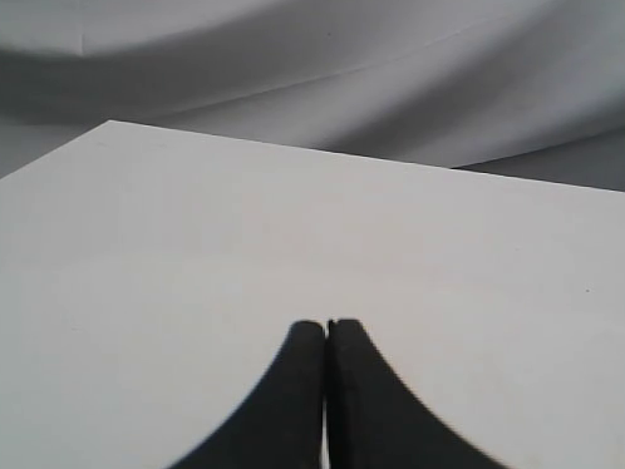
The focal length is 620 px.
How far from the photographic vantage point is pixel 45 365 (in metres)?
0.41

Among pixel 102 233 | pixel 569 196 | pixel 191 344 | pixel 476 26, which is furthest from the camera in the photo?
pixel 476 26

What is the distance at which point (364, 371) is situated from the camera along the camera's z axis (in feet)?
0.31

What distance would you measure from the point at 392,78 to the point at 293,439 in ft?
3.00

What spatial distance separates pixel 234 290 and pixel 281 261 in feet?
0.19

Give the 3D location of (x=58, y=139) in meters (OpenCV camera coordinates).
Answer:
(-0.465, -0.174, 1.143)

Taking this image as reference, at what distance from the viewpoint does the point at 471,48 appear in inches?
34.90

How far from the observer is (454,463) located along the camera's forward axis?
69 millimetres

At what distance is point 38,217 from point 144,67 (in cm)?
50.5

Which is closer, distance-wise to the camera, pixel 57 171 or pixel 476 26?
pixel 57 171

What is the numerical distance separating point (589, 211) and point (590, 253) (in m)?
0.09

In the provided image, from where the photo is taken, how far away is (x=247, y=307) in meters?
0.47

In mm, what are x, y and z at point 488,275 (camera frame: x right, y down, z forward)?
(149, 34, 521)

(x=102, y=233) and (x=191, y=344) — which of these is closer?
(x=191, y=344)

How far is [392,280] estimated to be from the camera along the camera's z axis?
1.675ft

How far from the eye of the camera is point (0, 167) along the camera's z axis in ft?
3.94

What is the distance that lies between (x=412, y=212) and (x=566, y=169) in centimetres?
45.6

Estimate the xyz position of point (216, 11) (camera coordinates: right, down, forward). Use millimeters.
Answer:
(-146, -339, 940)

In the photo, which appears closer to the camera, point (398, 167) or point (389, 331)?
point (389, 331)

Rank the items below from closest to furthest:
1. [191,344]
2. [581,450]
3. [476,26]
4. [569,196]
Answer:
[581,450] < [191,344] < [569,196] < [476,26]

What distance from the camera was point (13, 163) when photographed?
3.912 feet

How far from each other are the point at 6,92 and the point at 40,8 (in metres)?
0.18

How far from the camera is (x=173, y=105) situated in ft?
3.47
